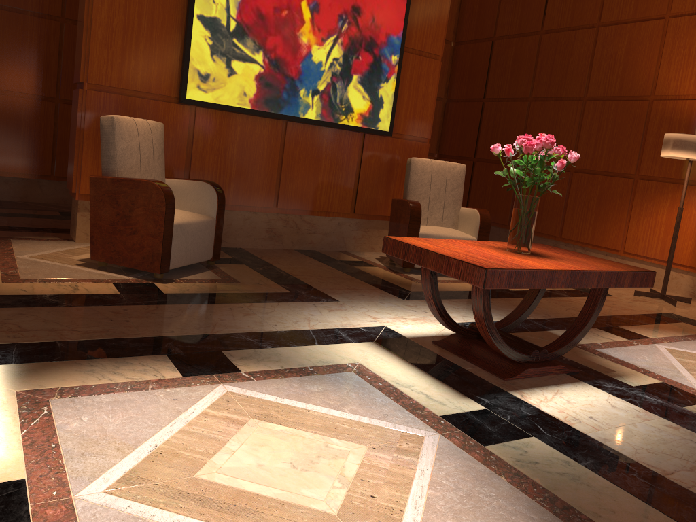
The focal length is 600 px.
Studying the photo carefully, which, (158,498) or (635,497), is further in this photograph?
(635,497)

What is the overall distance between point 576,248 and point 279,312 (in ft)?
15.0

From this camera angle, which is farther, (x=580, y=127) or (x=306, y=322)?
(x=580, y=127)

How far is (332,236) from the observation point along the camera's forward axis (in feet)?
18.5

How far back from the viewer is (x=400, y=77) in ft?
18.6

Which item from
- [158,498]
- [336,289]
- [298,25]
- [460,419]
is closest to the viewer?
[158,498]

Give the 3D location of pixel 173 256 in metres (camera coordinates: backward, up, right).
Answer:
(-3.77, -0.12, -1.09)

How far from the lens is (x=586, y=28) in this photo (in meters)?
6.78

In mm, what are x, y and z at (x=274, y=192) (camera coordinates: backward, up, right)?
(-5237, 384, -635)

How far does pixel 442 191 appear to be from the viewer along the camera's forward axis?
542cm

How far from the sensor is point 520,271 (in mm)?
2484

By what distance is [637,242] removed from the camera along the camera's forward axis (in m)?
6.14

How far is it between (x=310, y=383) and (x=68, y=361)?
919 mm

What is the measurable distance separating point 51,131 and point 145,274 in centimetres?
325

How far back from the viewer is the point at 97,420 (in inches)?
73.1

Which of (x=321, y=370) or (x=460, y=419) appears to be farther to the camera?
(x=321, y=370)

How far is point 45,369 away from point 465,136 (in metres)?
7.02

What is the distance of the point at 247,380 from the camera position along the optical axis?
2324mm

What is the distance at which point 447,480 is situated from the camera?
1.77m

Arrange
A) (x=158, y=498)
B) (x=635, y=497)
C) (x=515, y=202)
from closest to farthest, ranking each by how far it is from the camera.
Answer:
(x=158, y=498)
(x=635, y=497)
(x=515, y=202)

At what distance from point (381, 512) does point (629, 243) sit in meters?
5.47

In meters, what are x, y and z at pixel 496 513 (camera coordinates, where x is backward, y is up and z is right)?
(-1.64, -0.75, 0.40)

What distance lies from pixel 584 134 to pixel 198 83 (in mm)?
4331
